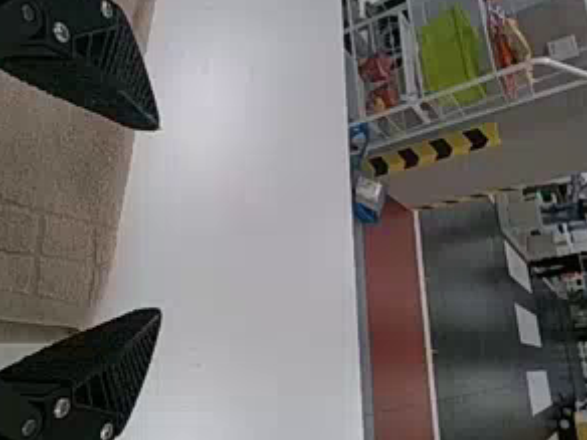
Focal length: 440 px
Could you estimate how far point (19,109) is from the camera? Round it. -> ~0.3 m
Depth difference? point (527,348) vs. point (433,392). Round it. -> ~3.1 m
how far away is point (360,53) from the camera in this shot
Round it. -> ~2.4 m
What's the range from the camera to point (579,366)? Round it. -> ~8.8 m
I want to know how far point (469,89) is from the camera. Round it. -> ~1.7 m
